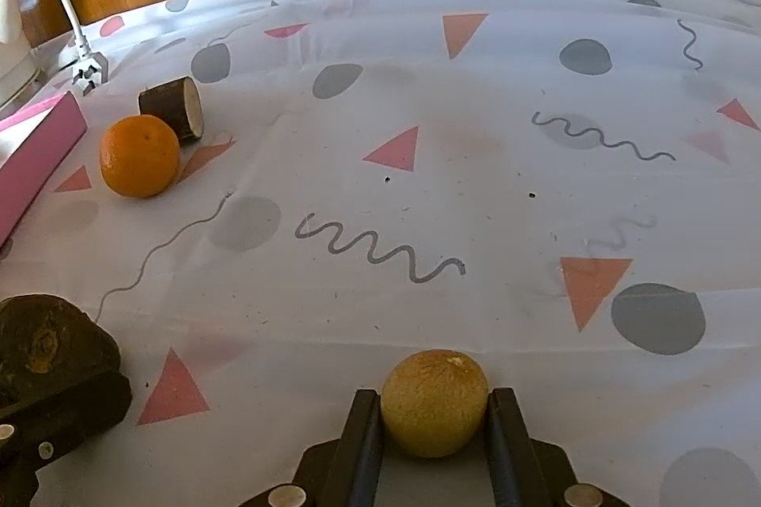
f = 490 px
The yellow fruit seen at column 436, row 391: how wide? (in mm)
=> 25 millimetres
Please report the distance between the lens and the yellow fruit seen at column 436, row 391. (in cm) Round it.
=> 11 centimetres
